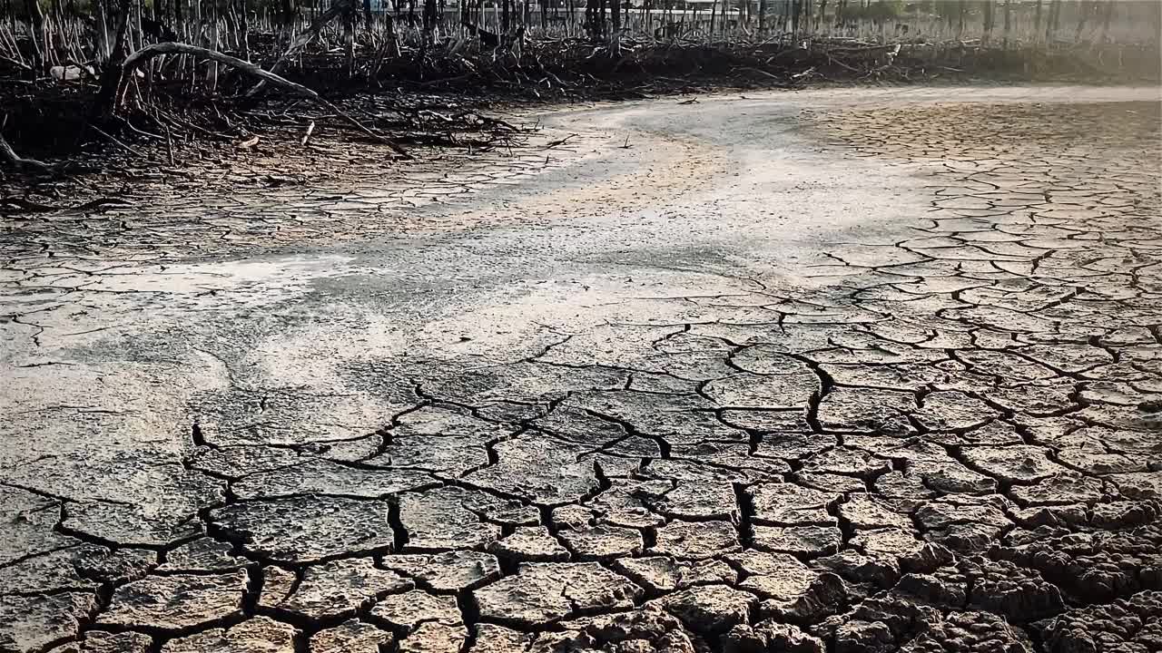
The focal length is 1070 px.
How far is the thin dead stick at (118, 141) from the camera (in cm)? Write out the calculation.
Edges: (90, 126), (147, 158)
Real span ≈ 45.7 cm
Apparent span = sqrt((147 - 90)^2 + (158 - 126)^2) = 65 px
Depth = focal length * real span / apparent span = 1070 * 45.7 / 65 = 752.3 cm
